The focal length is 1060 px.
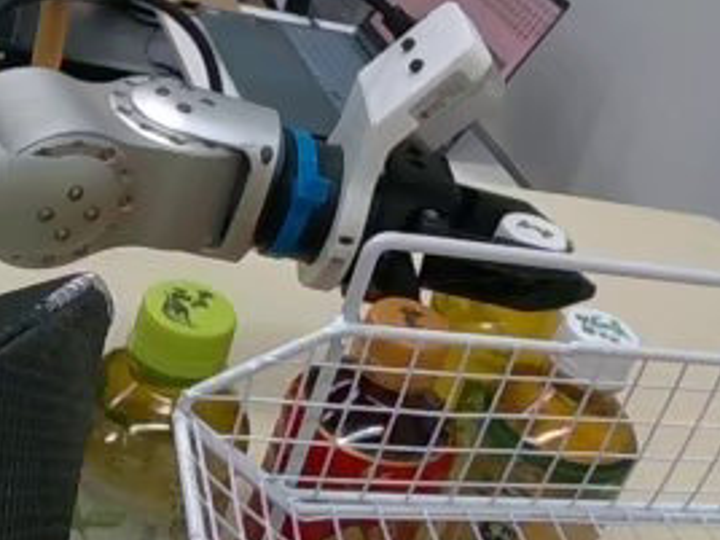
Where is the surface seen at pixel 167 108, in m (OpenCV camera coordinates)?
(-0.064, -0.054, 0.348)

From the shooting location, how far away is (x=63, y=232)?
0.336m

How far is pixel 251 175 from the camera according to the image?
14.02 inches

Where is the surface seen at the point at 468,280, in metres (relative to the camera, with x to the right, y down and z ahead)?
(0.037, 0.003, 0.358)

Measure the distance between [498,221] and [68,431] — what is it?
0.306 m

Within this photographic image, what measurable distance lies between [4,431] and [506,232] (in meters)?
0.316

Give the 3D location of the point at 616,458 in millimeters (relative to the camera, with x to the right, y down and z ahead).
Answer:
(91, 66, 375)

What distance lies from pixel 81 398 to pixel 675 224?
2.531 ft

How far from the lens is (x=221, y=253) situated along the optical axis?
376mm

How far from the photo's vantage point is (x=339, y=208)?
364 millimetres

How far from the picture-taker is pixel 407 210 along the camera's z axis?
0.371 meters

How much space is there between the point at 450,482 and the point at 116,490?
0.351 feet

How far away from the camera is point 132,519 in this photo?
334 mm

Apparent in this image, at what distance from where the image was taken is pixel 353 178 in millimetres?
360

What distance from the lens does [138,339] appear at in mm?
318

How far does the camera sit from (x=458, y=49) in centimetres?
34.6

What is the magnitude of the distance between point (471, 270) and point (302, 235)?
6.1 cm
